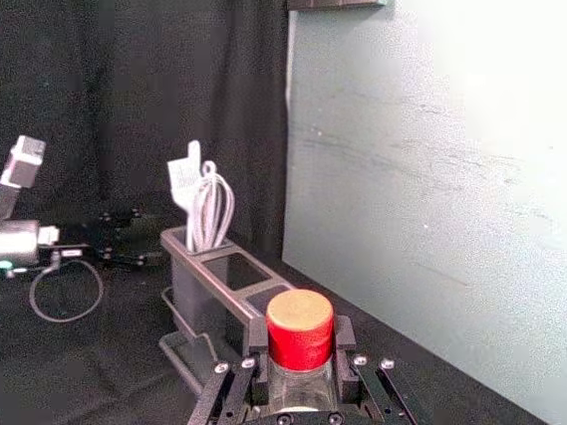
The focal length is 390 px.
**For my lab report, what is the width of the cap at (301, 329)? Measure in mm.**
24 mm

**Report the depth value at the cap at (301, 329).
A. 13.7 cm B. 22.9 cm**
A. 13.7 cm

